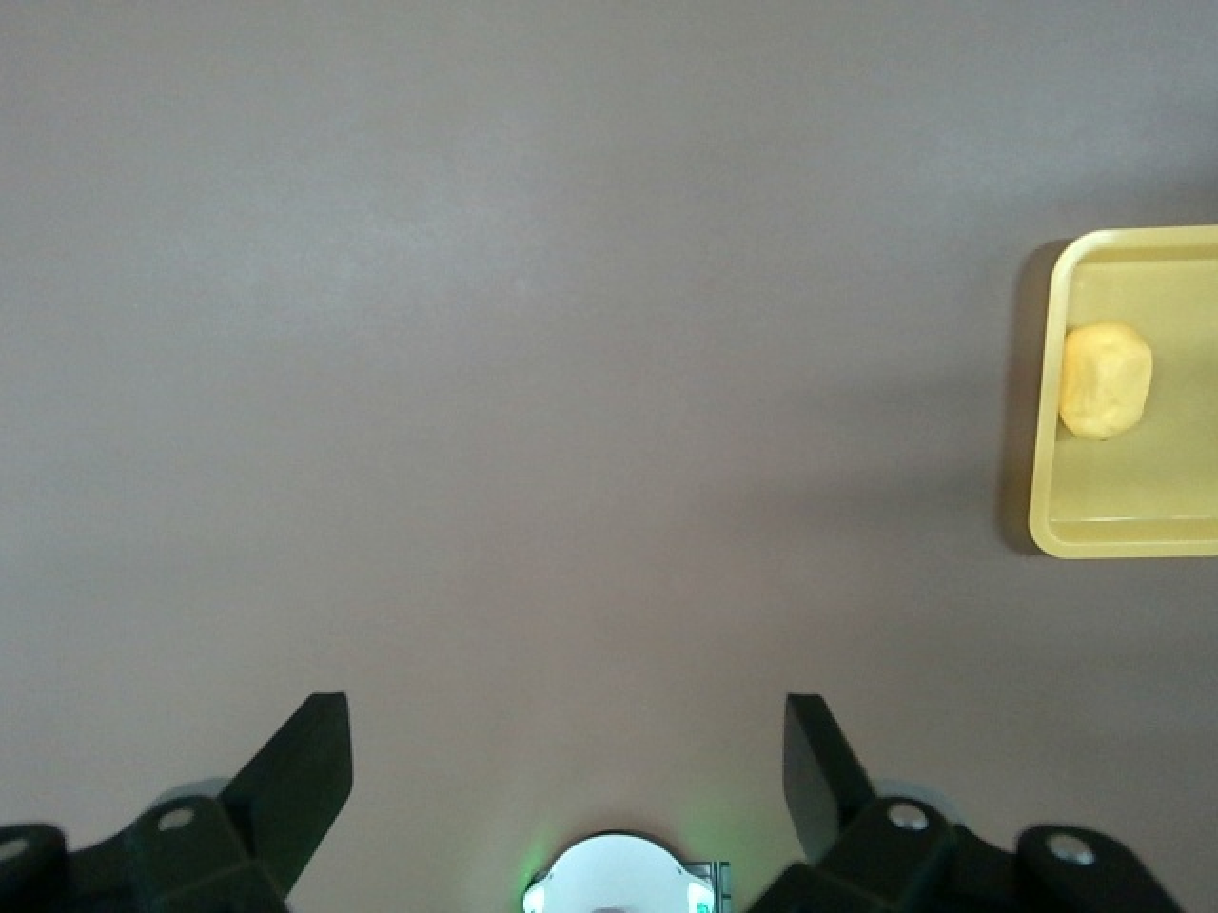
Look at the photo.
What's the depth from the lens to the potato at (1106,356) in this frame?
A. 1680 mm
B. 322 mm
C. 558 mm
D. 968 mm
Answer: C
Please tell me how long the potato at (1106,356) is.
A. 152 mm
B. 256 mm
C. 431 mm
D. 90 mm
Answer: D
